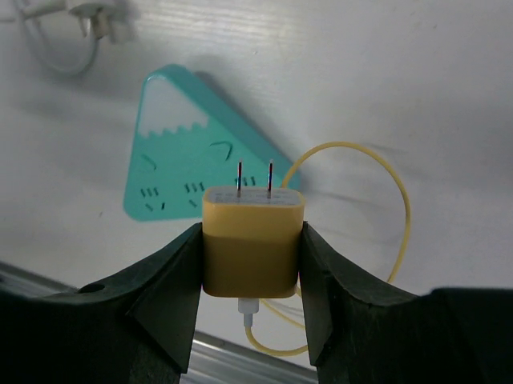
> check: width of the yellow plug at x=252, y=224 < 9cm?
Yes.
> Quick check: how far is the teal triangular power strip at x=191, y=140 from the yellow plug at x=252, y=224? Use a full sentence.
The 3D distance between the teal triangular power strip at x=191, y=140 and the yellow plug at x=252, y=224 comes to 11.9cm.
